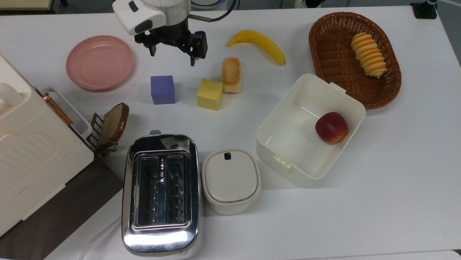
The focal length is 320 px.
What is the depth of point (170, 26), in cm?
57.1
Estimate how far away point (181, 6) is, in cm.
52.8
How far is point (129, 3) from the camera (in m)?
0.529
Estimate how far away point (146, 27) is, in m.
0.541
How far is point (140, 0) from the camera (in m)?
0.527
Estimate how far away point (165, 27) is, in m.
0.573
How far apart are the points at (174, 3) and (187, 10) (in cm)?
4.4
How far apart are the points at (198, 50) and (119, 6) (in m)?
0.179
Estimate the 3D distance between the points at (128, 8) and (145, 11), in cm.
3.0
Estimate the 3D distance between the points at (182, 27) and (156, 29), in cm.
4.8
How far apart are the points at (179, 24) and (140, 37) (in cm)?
12.9
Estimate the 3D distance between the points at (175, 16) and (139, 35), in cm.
15.0
